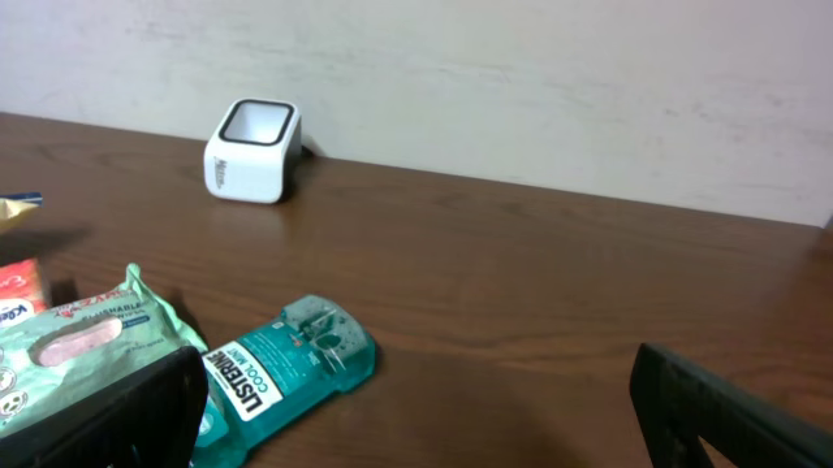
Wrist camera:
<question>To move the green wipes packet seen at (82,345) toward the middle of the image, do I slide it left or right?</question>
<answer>Right.</answer>
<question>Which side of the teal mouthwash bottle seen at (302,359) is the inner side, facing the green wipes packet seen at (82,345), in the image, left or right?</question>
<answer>Left.</answer>
